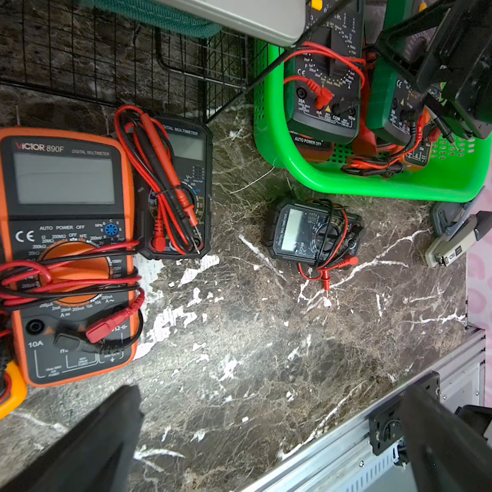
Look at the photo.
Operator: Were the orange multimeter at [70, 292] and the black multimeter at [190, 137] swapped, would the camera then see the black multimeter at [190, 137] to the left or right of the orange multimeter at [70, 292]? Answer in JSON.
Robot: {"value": "left"}
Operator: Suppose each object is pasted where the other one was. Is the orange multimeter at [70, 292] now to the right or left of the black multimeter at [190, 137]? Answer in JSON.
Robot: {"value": "right"}
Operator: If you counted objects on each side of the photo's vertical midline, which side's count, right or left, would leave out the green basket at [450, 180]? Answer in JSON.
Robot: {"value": "left"}
